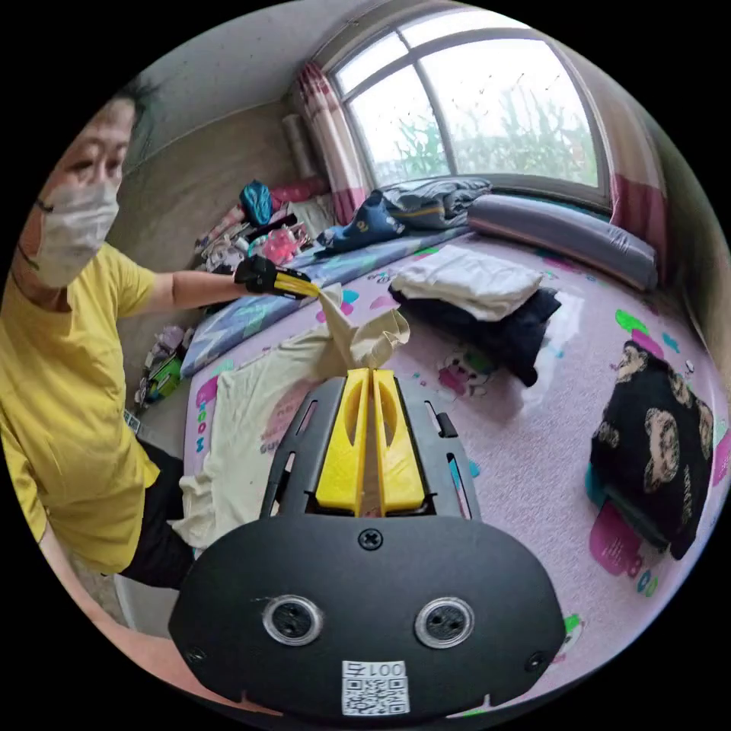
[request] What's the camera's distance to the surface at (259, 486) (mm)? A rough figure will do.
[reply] 355 mm
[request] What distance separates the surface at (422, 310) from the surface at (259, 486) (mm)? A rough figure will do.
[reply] 514 mm
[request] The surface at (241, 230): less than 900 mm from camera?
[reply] Nope
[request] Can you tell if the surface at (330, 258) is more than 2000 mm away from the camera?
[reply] Nope
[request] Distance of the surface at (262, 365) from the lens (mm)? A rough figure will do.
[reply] 650 mm
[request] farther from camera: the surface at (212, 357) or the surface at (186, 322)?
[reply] The surface at (186, 322)
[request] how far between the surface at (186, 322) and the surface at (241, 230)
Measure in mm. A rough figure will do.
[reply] 1504 mm
